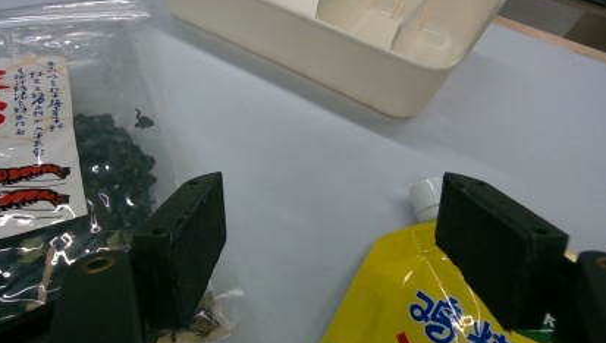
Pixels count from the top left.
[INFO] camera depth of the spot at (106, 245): 6 in
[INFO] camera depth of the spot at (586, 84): 11 in
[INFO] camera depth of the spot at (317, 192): 7 in
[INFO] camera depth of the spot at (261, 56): 9 in
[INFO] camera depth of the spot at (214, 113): 8 in
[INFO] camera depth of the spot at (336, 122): 8 in
